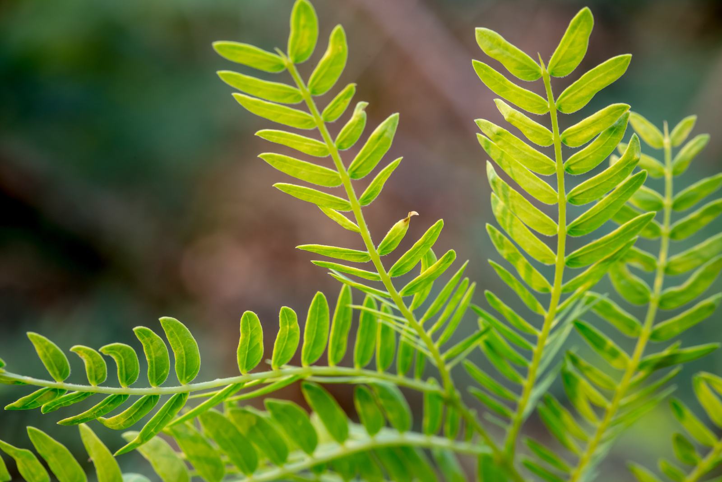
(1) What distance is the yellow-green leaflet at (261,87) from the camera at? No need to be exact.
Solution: 3 inches
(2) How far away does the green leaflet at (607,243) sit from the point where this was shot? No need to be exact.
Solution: 3 inches
